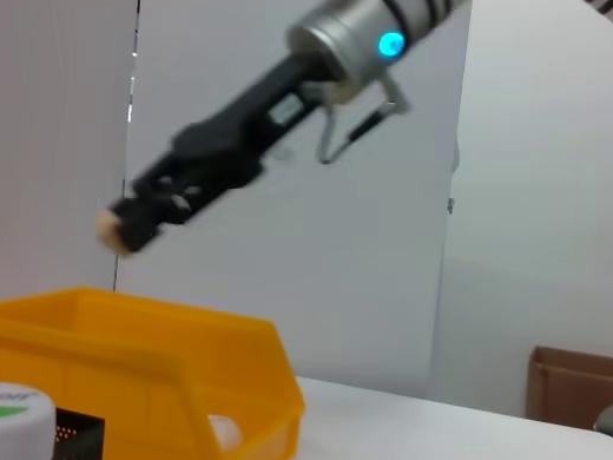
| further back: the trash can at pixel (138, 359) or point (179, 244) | point (179, 244) |
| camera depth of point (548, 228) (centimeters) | 261.2 |
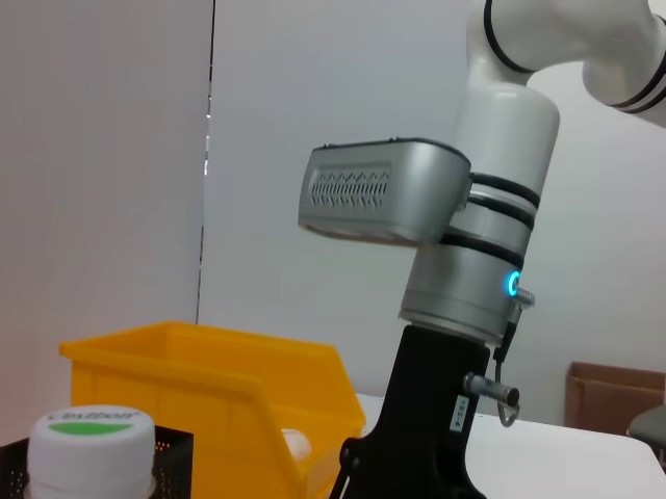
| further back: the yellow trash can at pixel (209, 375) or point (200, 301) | point (200, 301) |
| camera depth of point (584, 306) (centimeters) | 257.9 |
